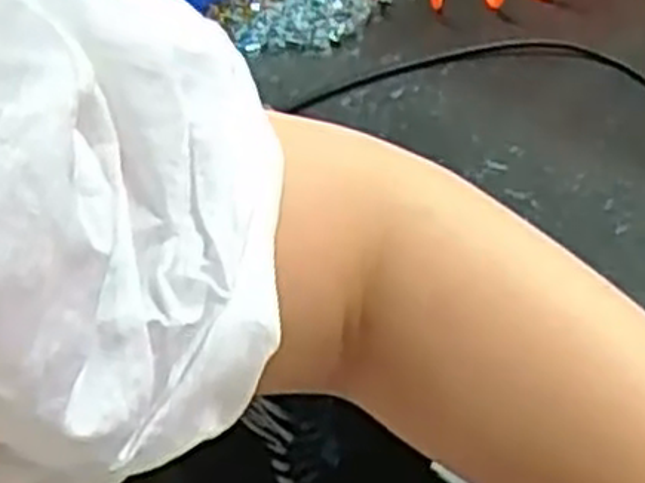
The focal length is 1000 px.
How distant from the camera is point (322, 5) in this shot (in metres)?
1.08

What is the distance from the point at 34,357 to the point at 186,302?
0.05m

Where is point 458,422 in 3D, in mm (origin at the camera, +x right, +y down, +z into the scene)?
(41, 53, 297)

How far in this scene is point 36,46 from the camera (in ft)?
0.66

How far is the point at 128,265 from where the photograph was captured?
228 mm

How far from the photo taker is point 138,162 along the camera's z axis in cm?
23.5

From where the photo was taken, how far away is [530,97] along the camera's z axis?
3.112 ft

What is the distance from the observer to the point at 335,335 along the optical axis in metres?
0.30

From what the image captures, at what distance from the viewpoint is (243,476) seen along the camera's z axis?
1.26 m

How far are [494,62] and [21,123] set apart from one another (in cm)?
82.6

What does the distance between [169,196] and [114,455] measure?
5.6 centimetres

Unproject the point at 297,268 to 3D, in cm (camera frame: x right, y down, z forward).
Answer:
(-0.5, 0.8, 29.5)

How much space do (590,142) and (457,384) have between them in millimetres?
631

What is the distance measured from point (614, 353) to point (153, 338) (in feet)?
0.41

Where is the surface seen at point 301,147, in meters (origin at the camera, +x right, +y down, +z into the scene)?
(-0.005, -0.028, 0.304)

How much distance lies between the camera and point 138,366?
22.4 cm

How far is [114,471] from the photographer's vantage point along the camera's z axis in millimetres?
242

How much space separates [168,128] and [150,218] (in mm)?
20
